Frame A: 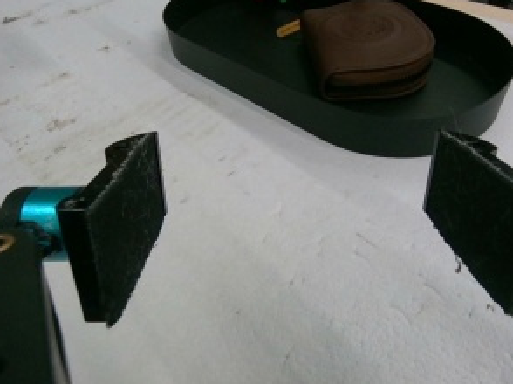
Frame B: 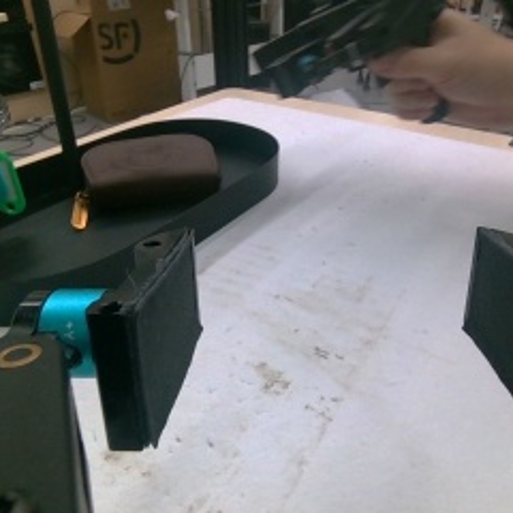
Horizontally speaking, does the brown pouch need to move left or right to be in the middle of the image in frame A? Left.
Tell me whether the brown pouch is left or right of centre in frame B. Left.
